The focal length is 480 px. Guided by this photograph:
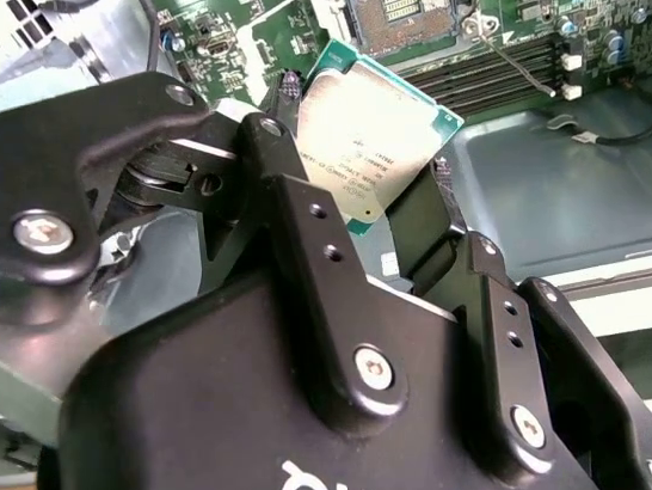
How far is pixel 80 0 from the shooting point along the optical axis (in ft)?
0.916

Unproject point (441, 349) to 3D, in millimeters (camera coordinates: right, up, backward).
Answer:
(22, -20, -91)

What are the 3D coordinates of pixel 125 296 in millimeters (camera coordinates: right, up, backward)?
(-133, -35, -315)

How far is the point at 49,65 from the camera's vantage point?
218mm

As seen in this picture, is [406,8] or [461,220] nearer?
[461,220]

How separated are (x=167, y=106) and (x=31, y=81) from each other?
166 millimetres

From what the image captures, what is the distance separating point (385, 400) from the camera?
2.53 inches

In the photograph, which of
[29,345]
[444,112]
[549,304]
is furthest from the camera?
[444,112]

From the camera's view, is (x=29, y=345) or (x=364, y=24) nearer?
(x=29, y=345)

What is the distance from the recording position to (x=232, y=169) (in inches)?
4.34

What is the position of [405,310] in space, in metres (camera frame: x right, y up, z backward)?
(0.016, -0.013, -0.094)

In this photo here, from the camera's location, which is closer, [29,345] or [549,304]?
[29,345]

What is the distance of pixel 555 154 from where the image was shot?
281mm

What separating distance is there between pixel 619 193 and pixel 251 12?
0.743 ft

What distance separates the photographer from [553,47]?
275mm

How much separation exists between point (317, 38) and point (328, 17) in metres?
0.019

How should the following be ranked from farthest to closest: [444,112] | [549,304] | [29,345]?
[444,112]
[549,304]
[29,345]

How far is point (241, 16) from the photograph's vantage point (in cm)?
27.4

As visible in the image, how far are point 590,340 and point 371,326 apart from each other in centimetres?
7.1

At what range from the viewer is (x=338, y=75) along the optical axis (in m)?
0.133

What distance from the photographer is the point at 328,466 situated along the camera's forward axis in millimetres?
61

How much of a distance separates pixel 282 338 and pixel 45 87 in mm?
214

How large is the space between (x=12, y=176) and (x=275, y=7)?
240 millimetres
